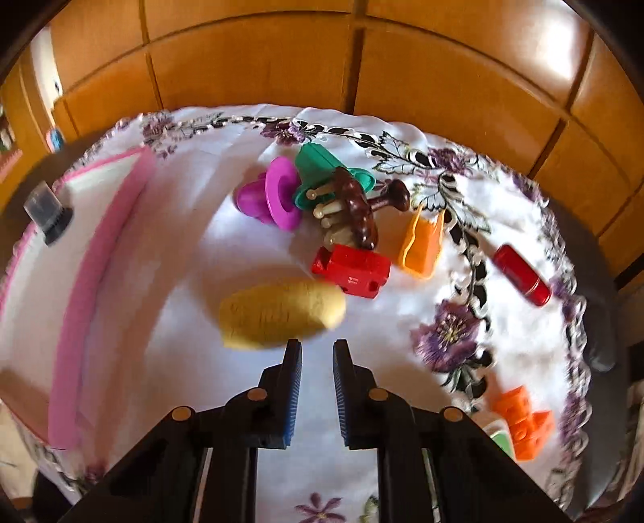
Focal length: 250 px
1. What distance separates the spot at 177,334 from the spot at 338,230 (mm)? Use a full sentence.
From the spot at 177,334 to the spot at 338,230 it is 125 millimeters.
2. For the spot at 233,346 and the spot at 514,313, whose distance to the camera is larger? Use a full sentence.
Comparing how far the spot at 233,346 and the spot at 514,313 are from the camera, the farther is the spot at 514,313.
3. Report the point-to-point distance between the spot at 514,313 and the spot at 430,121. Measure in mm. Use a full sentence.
The direct distance between the spot at 514,313 and the spot at 430,121 works out to 333 millimeters.
